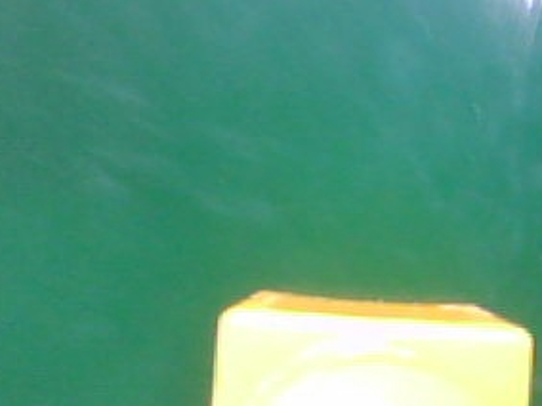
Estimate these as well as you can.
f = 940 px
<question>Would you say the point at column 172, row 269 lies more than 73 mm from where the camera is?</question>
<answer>yes</answer>
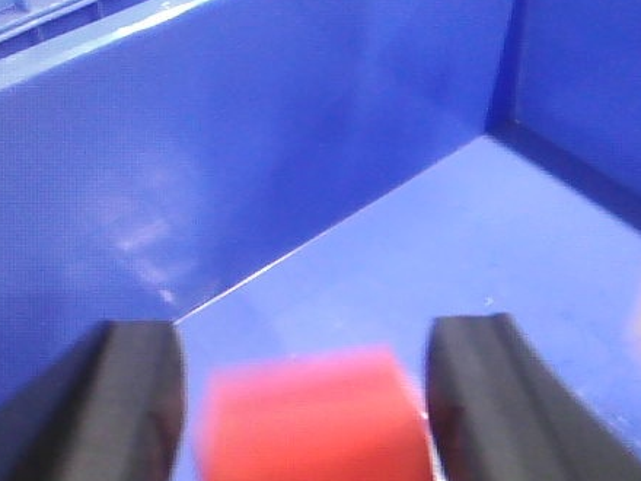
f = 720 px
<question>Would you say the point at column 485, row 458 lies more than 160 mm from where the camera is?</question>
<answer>no</answer>
